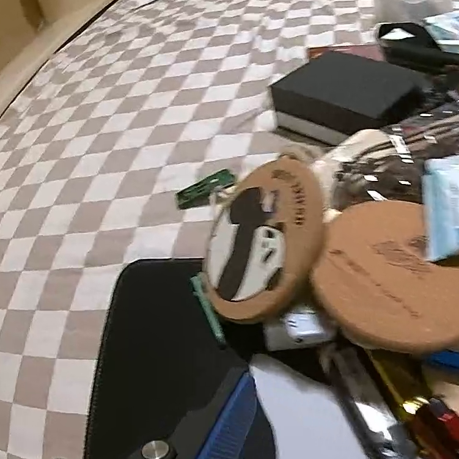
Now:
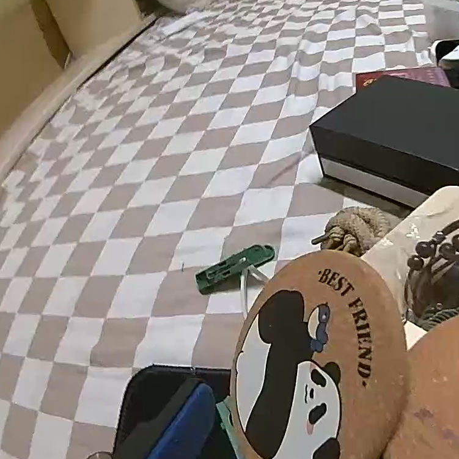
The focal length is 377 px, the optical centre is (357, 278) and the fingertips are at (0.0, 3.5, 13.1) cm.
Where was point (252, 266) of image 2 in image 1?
[221, 187]
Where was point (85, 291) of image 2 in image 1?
[78, 214]
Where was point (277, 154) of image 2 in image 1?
[240, 109]
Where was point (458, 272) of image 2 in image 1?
[368, 181]
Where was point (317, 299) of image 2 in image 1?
[271, 188]
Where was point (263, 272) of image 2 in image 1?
[228, 192]
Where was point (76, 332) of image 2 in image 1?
[70, 244]
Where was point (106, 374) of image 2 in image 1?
[99, 271]
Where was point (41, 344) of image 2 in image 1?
[37, 258]
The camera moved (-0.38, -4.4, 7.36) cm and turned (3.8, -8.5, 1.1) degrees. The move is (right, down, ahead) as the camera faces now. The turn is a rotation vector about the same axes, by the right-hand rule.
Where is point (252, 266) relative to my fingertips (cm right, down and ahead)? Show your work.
In image 1: (221, 187)
Lens distortion: too large to triangulate
Depth by eye: about 22.3 cm
Right of the camera: about -6.4 cm
Down from the camera: about -0.7 cm
Offset = (right, down, depth) - fingertips = (-6.4, -0.7, 22.3) - (0.0, 3.5, 13.1) = (-6.4, -4.2, 9.2) cm
Between the fingers? no
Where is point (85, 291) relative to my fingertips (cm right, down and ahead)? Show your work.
In image 1: (78, 214)
Lens distortion: too large to triangulate
Depth by eye: about 23.1 cm
Right of the camera: about -20.6 cm
Down from the camera: about 1.0 cm
Offset = (right, down, depth) - fingertips = (-20.6, 1.0, 23.1) - (0.0, 3.5, 13.1) = (-20.6, -2.5, 10.0) cm
Between the fingers? no
